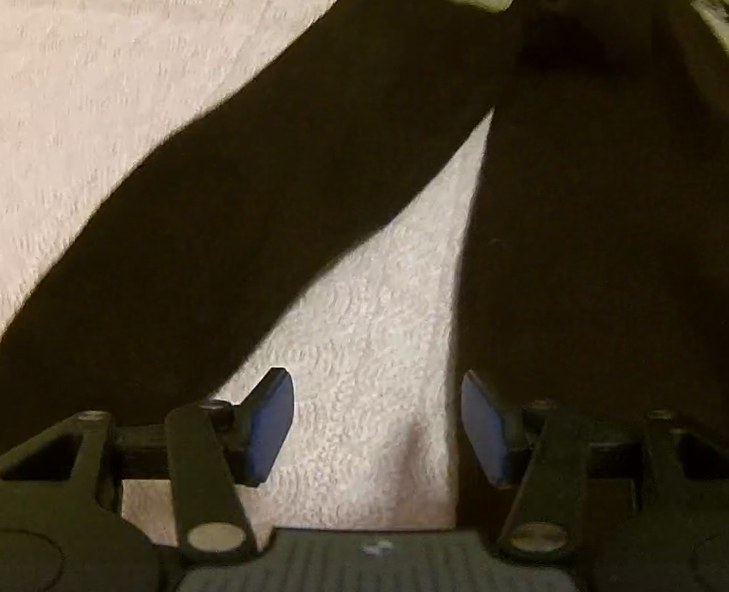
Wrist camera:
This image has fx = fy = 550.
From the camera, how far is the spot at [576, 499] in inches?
Around 2.8 inches.

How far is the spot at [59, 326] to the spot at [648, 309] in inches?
Around 9.4 inches.

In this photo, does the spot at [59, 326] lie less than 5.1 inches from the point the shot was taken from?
No.

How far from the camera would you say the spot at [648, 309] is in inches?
Around 8.4 inches.

